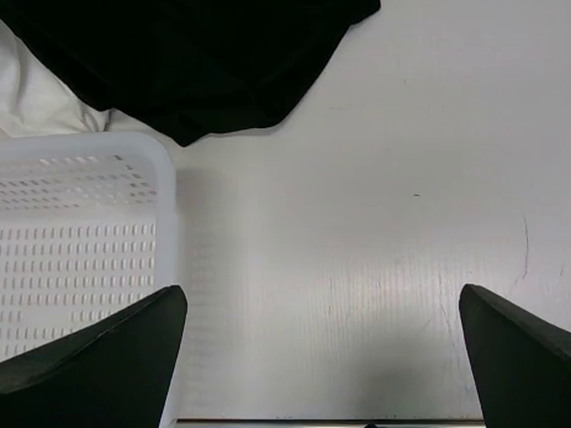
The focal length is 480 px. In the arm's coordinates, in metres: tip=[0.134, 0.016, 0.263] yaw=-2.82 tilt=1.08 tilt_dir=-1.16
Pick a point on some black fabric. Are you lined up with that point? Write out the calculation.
Black fabric: pixel (201, 37)
Where the gripper would land if it went straight down: (372, 320)
Offset right in the image ~ -0.147 m
Offset up in the image ~ 0.252 m
Image right, in the arm's axes = (cos(yaw), sin(yaw)) = (cos(-2.82), sin(-2.82)) = (-0.949, -0.316)
Image up, in the arm's axes = (-sin(yaw), cos(yaw)) = (0.316, -0.949)
Move = offset right * image right + offset up * image up = -0.147 * (-0.949, -0.316) + 0.252 * (0.316, -0.949) = (0.219, -0.193) m
New position = tip + move = (0.134, 0.016) + (0.219, -0.193) = (0.353, -0.177) m
Distance to move = sqrt(0.219**2 + (-0.193)**2) = 0.292 m
Lined up (within 0.02 m)? 0.292 >= 0.02, so no
